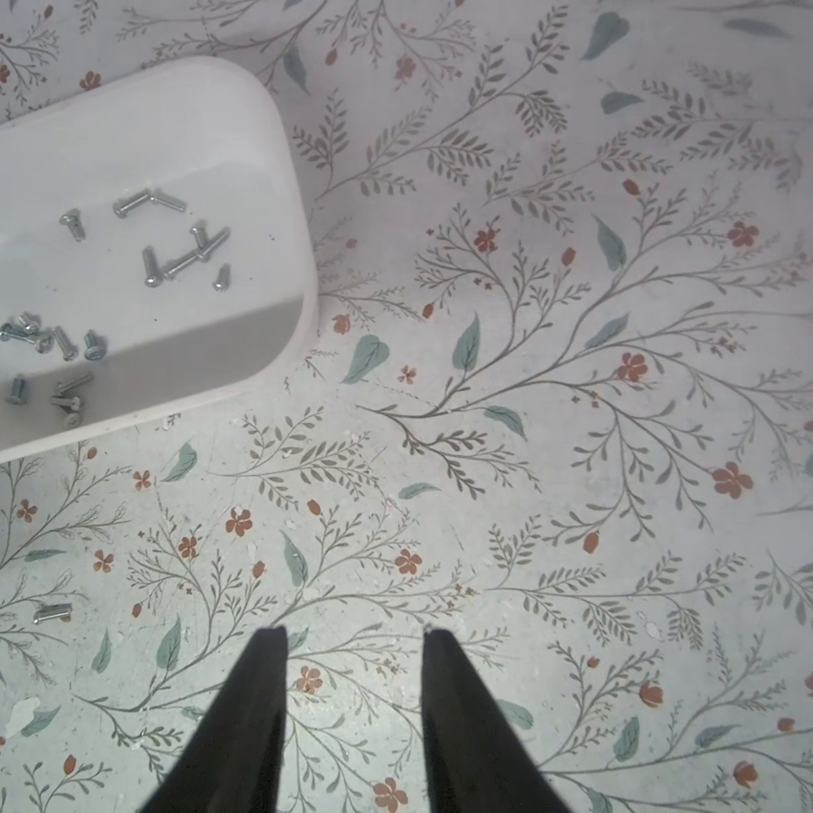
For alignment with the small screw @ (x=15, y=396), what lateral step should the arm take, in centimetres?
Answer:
Left by 22.1 centimetres
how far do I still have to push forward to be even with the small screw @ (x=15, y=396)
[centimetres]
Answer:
20.1 centimetres
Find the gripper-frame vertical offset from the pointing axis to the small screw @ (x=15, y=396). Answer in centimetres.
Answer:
Down by 4.4 centimetres
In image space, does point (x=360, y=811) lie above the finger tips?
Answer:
No
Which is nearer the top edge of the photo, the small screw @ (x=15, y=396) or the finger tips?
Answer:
The small screw @ (x=15, y=396)
